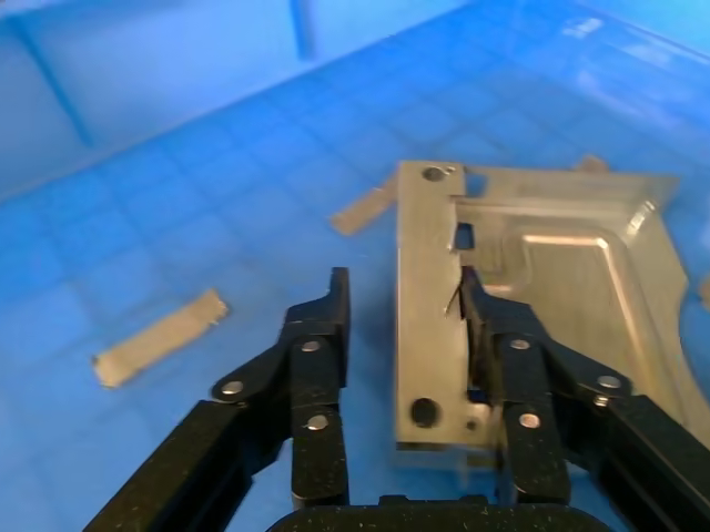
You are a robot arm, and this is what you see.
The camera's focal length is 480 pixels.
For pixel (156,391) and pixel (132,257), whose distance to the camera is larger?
pixel (132,257)
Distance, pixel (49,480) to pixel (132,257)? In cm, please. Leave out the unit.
10.8
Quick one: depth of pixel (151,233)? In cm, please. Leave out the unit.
25.8
